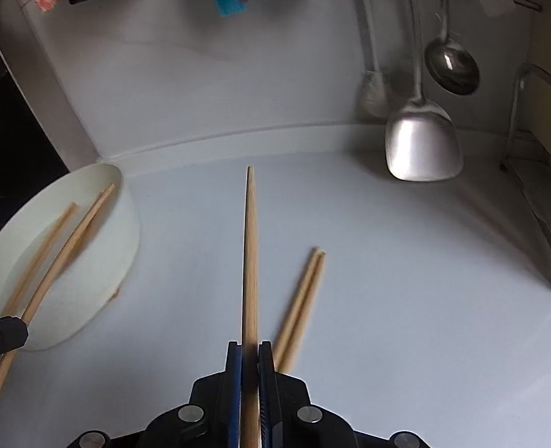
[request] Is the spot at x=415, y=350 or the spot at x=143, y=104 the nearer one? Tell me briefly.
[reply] The spot at x=415, y=350, by the look of it.
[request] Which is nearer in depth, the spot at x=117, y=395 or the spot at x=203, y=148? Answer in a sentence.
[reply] The closer one is the spot at x=117, y=395.
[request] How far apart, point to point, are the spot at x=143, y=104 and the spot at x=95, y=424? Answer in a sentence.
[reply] I'd say 44.0 cm.
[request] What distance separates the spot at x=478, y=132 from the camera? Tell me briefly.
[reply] Close to 35.6 cm.
